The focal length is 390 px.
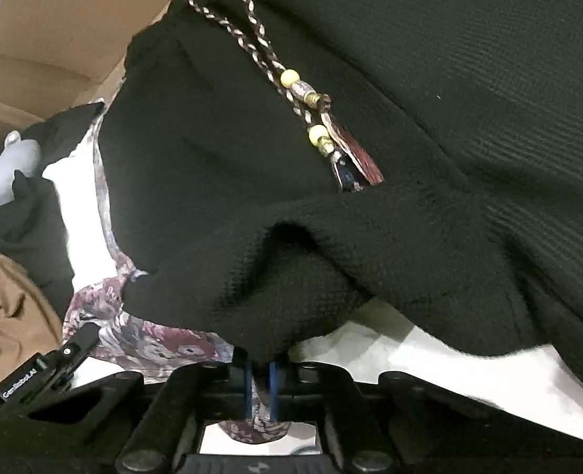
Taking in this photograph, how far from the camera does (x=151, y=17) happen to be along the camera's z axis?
0.446 meters

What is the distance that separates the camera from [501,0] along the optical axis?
130 mm

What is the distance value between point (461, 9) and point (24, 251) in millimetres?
517

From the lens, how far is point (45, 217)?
42.7cm

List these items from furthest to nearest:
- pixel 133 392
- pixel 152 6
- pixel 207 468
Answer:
pixel 152 6, pixel 133 392, pixel 207 468

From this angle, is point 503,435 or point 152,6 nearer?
point 503,435

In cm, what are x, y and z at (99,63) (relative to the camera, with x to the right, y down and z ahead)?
(-28.0, -26.4, 48.8)

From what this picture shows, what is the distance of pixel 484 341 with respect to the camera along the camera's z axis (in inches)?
4.92

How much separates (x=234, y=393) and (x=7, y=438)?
5.6cm

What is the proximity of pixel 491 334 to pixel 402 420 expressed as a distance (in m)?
0.074

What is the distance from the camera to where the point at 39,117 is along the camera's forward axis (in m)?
0.534

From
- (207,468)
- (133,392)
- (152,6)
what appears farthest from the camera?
(152,6)

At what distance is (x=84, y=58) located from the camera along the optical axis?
1.543ft

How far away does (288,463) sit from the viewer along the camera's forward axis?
2.22 inches

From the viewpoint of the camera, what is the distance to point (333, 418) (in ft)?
0.234

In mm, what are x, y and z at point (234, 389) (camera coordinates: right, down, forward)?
(-14, 38, 93)

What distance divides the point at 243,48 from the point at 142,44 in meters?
0.153

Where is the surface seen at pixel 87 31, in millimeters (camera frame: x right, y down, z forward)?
(-275, -290, 430)

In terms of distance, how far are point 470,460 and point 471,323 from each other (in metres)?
0.076

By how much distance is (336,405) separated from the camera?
0.076m

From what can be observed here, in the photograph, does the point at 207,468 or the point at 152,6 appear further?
the point at 152,6

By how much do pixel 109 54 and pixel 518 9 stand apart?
0.535 m
